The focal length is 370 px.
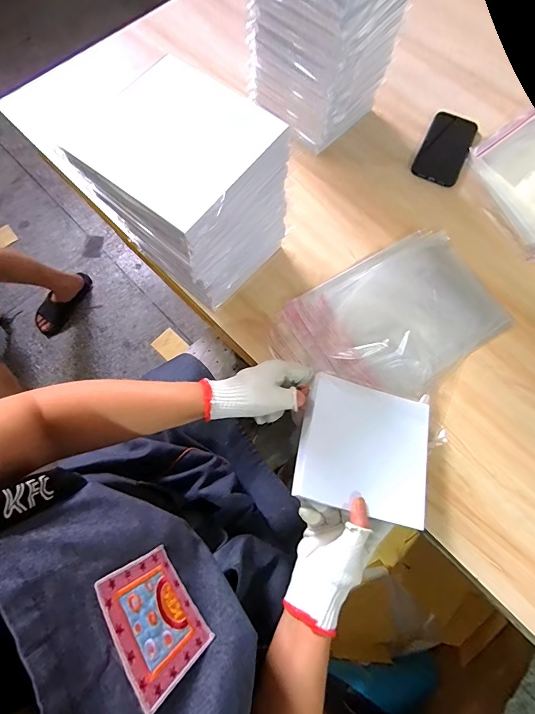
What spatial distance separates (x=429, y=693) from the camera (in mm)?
794

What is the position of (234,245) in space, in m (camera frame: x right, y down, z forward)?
(-0.038, -0.128, 0.424)

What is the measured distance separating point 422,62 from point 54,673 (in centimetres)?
95.4

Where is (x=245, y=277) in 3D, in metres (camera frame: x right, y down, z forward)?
(-0.032, -0.117, 0.540)

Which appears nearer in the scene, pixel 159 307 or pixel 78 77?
pixel 78 77

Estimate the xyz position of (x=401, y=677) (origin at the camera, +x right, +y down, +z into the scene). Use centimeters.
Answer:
(30.1, 72.0, 82.6)

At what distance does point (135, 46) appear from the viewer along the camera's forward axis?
0.72m

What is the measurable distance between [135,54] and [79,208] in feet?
3.26

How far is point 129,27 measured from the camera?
71.5cm

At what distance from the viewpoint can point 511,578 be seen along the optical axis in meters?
0.44

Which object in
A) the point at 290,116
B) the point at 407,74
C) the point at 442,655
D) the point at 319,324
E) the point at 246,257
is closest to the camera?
the point at 246,257

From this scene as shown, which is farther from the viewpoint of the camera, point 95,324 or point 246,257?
point 95,324

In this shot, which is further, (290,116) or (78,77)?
(78,77)

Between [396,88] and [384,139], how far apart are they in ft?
0.41

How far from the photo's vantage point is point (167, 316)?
55.07 inches

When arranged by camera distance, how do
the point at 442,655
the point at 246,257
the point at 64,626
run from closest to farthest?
the point at 64,626 < the point at 246,257 < the point at 442,655

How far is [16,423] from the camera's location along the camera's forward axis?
13.13 inches

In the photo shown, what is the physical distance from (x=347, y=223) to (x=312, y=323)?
0.615 ft

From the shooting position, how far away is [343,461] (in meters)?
0.43

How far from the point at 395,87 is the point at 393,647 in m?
1.25

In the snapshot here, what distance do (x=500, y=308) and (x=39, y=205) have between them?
1728 mm

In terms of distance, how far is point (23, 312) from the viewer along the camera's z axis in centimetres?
138.1

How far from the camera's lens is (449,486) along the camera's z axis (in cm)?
47.1
